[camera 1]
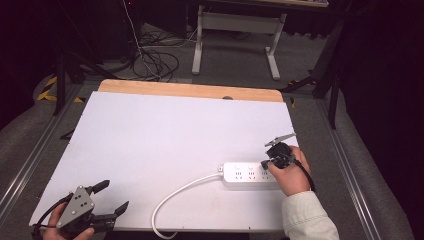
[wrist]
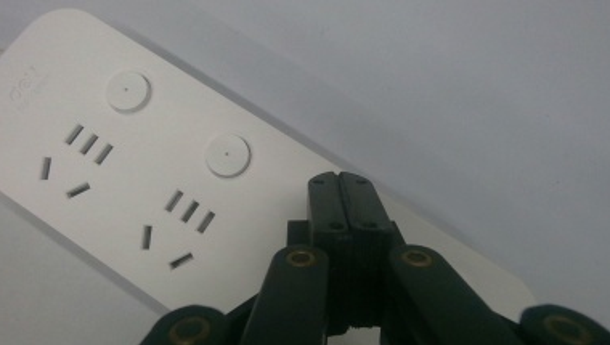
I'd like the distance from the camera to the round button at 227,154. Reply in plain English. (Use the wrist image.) The camera is 11.5 cm from the round button at 227,154.
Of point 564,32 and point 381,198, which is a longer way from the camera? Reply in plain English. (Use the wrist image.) Farther: point 564,32
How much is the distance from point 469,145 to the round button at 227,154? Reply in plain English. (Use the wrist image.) They're about 10.3 cm apart.
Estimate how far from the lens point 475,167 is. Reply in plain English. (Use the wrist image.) The camera is 14.9 cm from point 475,167.
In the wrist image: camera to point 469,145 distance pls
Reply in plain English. 15.1 cm or so.
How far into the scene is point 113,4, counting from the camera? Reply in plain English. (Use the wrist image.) About 15.8 cm from the camera.
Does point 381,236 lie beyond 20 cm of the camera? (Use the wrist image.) No
